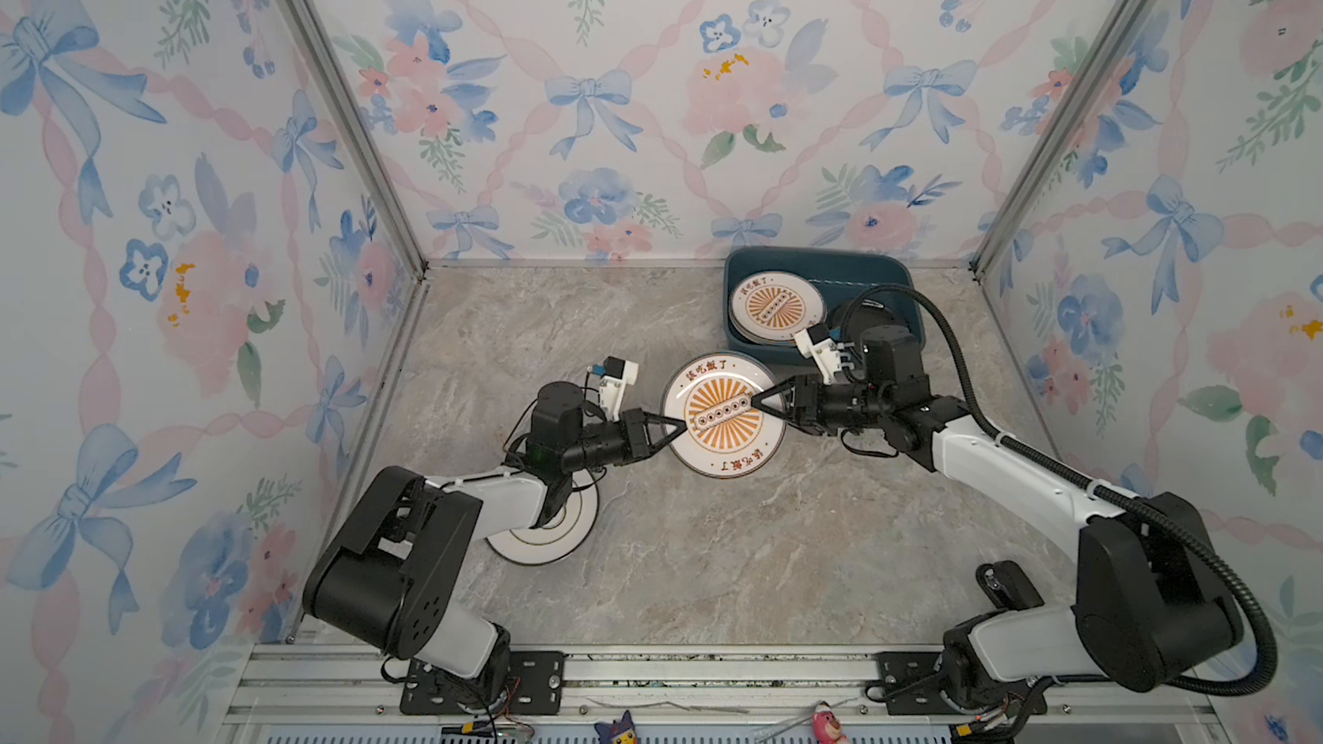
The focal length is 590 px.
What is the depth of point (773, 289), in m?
1.16
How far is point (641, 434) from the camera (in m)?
0.78
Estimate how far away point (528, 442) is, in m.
0.72
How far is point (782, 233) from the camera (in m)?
1.22
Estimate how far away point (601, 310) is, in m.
1.15
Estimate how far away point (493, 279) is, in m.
1.21
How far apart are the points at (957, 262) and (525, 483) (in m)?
1.05
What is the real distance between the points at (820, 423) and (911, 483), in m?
0.30
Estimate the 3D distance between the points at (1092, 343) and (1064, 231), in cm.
20.9
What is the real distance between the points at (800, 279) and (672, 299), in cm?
25.3
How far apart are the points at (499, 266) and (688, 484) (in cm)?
61.6
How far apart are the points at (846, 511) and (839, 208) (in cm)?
58.5
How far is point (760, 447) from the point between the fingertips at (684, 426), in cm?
11.1
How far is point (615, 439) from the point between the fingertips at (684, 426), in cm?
11.6
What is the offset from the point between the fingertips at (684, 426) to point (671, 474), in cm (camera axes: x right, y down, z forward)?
-1.7, 9.3, 9.7
